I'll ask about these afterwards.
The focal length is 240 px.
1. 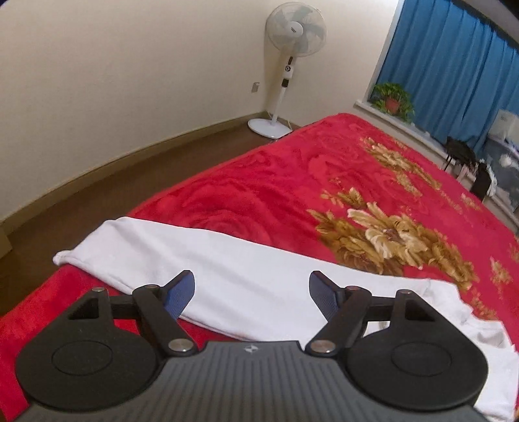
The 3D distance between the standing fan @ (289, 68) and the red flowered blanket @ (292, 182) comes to 1557 mm.
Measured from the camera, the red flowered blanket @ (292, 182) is 477 mm away.
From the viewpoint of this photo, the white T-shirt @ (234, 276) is 273 mm away.
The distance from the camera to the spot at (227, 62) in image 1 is 1341 mm.
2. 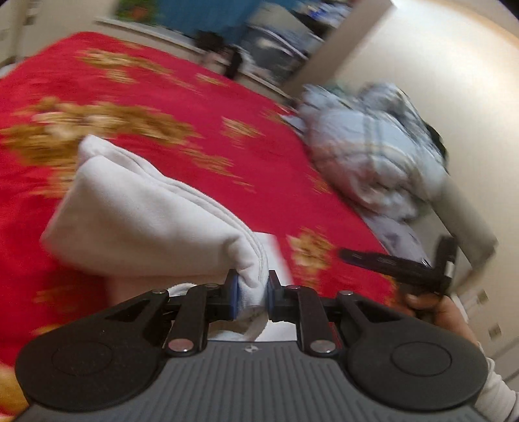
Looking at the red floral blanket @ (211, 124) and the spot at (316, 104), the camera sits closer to the red floral blanket @ (211, 124).
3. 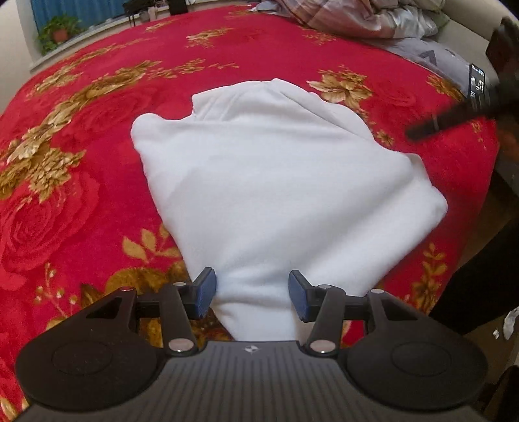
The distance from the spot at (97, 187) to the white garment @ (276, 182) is 214 mm.
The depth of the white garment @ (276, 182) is 177 mm.
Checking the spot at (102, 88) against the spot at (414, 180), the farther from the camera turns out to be the spot at (102, 88).
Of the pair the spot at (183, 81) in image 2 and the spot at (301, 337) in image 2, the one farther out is the spot at (183, 81) in image 2.
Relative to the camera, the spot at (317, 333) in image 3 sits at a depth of 65 mm.
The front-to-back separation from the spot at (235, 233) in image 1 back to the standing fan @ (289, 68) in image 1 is 1257 mm.
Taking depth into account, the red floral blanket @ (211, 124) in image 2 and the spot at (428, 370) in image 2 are 849 mm apart.
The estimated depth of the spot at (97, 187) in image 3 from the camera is 243 mm.
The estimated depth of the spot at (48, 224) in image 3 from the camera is 211 mm.
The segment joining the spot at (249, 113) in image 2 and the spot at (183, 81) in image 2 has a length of 374 mm.
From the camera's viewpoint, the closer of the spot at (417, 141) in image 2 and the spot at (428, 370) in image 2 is the spot at (428, 370) in image 2.
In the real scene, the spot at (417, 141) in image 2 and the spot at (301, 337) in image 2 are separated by 1413 mm, point to point.
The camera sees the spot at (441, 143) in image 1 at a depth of 1778 mm.
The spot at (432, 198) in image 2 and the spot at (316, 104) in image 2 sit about 993 mm from each other.
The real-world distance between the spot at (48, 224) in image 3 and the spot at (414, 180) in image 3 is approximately 402 mm.
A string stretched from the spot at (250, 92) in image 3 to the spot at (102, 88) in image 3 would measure 446 mm.
